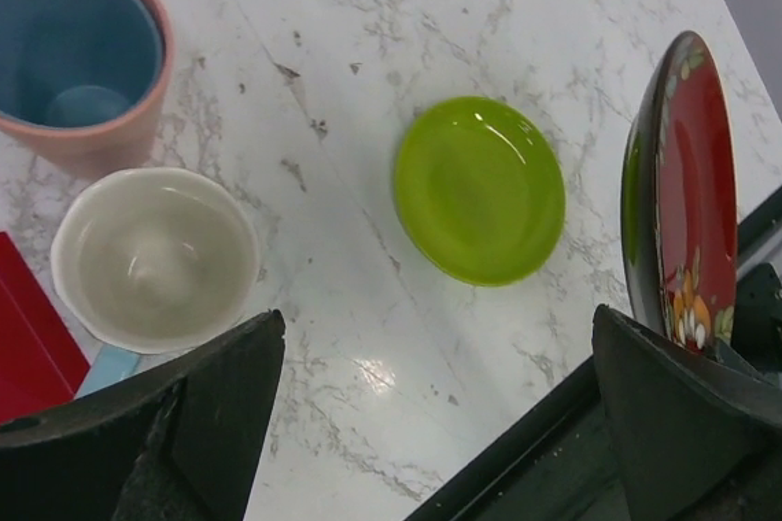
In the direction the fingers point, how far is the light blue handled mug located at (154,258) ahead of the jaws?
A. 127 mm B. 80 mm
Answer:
A.
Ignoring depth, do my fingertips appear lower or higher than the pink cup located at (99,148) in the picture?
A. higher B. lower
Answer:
B.
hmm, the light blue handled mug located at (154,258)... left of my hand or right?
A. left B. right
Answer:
A.
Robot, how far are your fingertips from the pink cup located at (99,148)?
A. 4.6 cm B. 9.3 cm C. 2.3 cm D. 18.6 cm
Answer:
D.
